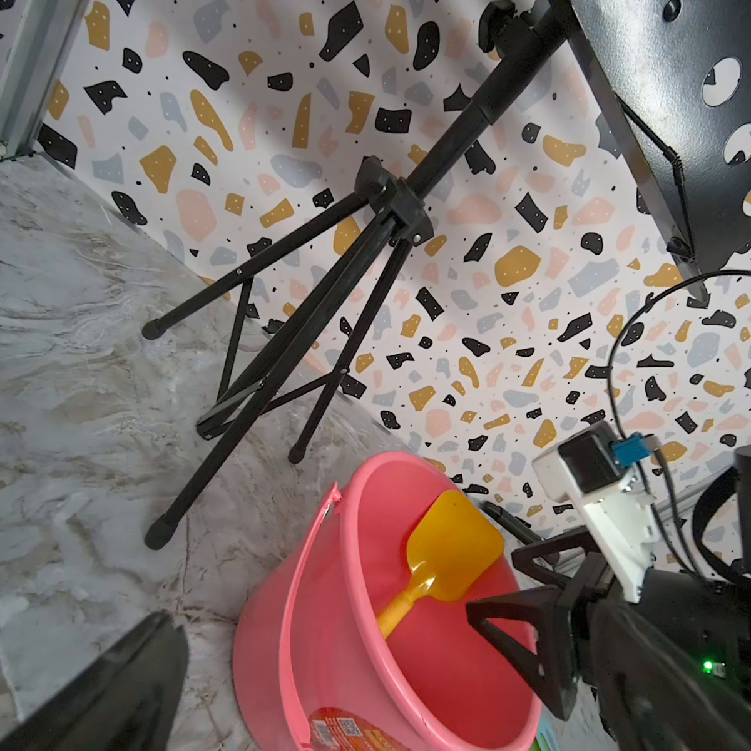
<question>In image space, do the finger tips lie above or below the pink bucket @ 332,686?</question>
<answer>In the shot, the finger tips are above the pink bucket @ 332,686.</answer>
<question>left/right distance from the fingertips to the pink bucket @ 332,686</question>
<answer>Something like 0.034 meters to the left.</answer>
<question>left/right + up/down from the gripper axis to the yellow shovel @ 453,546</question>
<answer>The gripper should go 0.059 meters to the right and 0.206 meters down.</answer>
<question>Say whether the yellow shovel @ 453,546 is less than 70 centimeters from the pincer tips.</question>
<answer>yep</answer>
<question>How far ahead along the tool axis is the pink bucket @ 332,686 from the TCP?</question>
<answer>Estimated 0.087 meters.</answer>
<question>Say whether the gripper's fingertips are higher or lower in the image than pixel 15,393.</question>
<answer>The gripper's fingertips are lower in the image.</answer>
